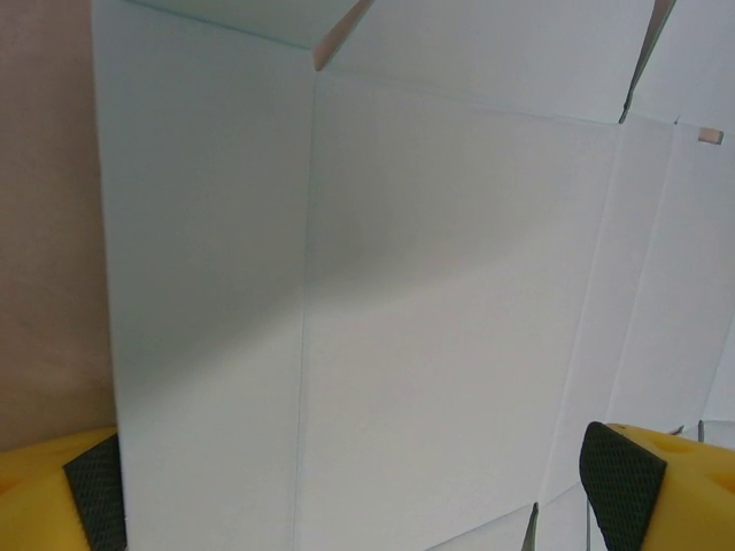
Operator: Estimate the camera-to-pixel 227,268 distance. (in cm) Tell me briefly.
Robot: It's roughly 8.6 centimetres from the lens.
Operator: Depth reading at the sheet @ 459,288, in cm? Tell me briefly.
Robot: Looks like 12.2 centimetres.
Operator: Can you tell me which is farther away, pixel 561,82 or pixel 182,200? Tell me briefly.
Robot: Looks like pixel 561,82.
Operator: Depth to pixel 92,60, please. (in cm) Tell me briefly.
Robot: That's 6.9 centimetres.
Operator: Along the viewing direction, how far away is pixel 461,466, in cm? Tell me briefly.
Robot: Looks like 14.3 centimetres.
